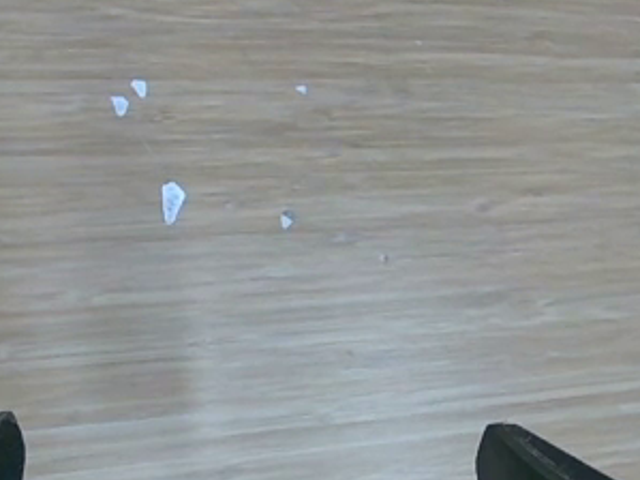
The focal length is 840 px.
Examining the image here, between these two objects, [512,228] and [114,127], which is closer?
[114,127]

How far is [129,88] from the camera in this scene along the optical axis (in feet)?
1.075

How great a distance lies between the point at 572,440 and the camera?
1.250 feet

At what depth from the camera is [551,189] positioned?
386mm

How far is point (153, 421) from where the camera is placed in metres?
0.320

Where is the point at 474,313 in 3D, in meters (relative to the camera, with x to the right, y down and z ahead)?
(0.067, 0.033, 0.369)

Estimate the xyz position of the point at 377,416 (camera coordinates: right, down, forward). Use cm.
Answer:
(2.4, 7.5, 35.1)

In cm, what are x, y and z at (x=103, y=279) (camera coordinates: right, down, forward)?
(-8.3, 1.5, 31.8)

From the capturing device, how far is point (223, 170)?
33.7cm

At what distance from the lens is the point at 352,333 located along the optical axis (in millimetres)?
350

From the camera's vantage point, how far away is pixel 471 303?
1.211ft

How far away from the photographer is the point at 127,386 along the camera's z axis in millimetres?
318

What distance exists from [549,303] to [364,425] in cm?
10.2

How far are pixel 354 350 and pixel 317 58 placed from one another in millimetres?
120

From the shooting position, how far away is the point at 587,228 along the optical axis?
39.1 centimetres

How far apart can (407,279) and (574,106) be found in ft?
0.373

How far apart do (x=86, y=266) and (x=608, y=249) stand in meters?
0.234

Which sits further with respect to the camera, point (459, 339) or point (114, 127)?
point (459, 339)

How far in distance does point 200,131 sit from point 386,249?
0.299 ft

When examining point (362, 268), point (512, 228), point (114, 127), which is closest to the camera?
point (114, 127)

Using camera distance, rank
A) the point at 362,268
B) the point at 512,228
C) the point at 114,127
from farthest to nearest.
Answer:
the point at 512,228 → the point at 362,268 → the point at 114,127

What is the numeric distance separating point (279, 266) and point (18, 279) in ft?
0.334
